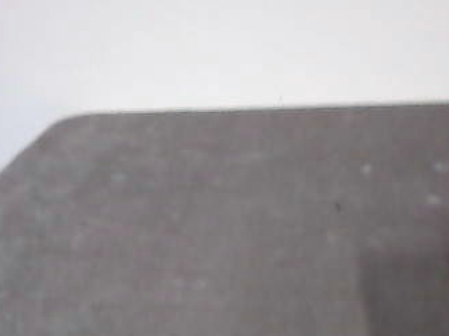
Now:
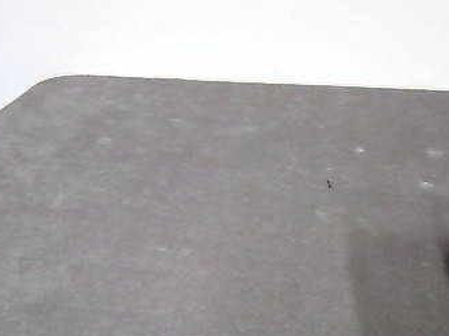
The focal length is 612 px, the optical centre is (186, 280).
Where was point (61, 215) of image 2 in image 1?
[80, 255]
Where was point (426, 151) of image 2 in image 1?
[433, 166]
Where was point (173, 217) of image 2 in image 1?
[188, 250]
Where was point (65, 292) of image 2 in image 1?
[88, 330]
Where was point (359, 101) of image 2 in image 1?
[364, 120]
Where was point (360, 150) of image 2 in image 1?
[367, 169]
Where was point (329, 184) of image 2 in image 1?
[338, 206]
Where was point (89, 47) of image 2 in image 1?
[99, 87]
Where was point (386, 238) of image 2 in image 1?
[396, 257]
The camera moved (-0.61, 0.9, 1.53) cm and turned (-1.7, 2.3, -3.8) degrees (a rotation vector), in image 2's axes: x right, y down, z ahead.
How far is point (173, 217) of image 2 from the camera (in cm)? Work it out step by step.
Same point in image 1: (188, 250)
Lens distortion: small
Without the rotation = (188, 250) rotated by (1.7, -2.3, 3.8) degrees = (166, 231)
Disparity in y = 231 - 217 = 14 px
Pixels from centre = 231 - 280 = -49 px
Depth = (focal length * move down - pixels from centre * move ahead) / disparity = (612 * 0.9 - (-49) * 1.53) / 14 = (550.8 - (-74.97)) / 14 = 625.77 / 14 = 44.7 cm
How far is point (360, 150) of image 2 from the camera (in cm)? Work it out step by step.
Same point in image 1: (367, 169)
Lens distortion: small
Without the rotation = (367, 169) rotated by (1.7, -2.3, 3.8) degrees = (349, 163)
Disparity in y = 163 - 150 = 13 px
Pixels from centre = 163 - 280 = -117 px
Depth = (focal length * move down - pixels from centre * move ahead) / disparity = (612 * 0.9 - (-117) * 1.53) / 13 = (550.8 - (-179.01)) / 13 = 729.81 / 13 = 56.1 cm
